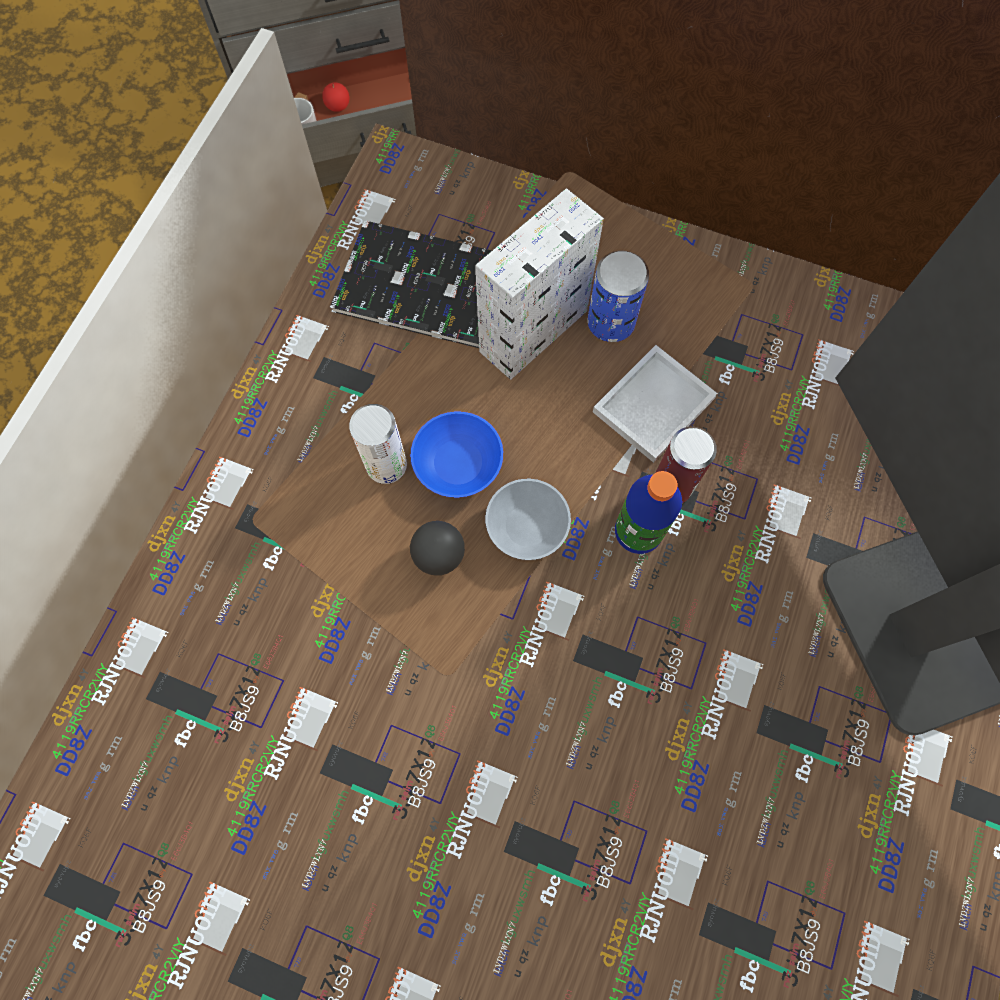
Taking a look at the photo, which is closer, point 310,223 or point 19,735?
point 19,735

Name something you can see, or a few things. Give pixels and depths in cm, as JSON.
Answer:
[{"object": "tray", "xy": [654, 402], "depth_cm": 112.1}, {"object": "can", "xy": [617, 295], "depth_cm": 104.3}]

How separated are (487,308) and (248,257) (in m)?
0.539

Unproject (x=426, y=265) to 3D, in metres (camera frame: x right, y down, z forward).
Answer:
(-0.103, -0.329, 1.181)

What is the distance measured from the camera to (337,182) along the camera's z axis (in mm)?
2297

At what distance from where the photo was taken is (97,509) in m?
1.205

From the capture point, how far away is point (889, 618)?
101.9 centimetres

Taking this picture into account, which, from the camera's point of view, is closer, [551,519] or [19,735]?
[551,519]

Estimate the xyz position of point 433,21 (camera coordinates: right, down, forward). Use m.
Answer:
(-0.098, -0.705, 1.243)

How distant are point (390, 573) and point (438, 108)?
2.704 feet

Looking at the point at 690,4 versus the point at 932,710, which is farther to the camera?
the point at 690,4

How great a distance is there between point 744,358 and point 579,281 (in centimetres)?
25.9

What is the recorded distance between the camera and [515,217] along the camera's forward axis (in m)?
1.222

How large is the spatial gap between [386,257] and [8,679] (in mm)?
777

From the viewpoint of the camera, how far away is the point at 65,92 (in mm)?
2421

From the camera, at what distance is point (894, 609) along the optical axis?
3.356 ft

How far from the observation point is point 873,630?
3.328 ft

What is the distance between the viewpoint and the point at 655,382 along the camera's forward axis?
113.1 cm
